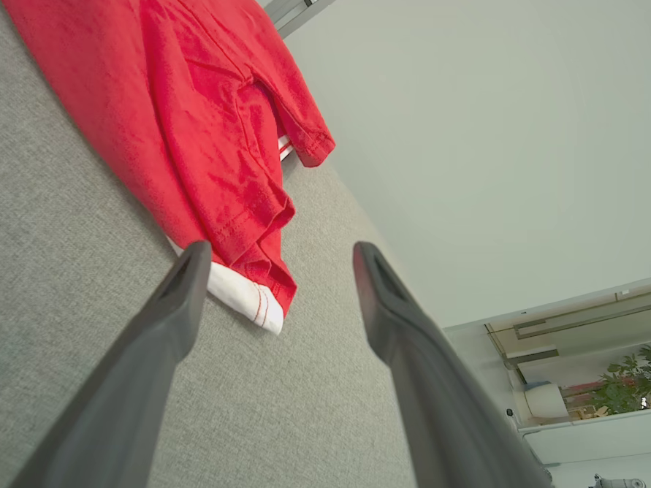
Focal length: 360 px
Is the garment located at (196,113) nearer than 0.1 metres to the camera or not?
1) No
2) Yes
1)
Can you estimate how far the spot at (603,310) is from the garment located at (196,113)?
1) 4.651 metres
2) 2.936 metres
1)
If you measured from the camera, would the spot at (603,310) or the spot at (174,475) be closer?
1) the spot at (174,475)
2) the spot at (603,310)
1)
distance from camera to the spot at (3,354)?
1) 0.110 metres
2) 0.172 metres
1)
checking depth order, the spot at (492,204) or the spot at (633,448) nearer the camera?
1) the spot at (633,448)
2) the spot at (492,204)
2)
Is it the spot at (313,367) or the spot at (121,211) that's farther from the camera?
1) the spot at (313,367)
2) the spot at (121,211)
1)
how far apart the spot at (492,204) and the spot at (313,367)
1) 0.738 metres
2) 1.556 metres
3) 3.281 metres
1)
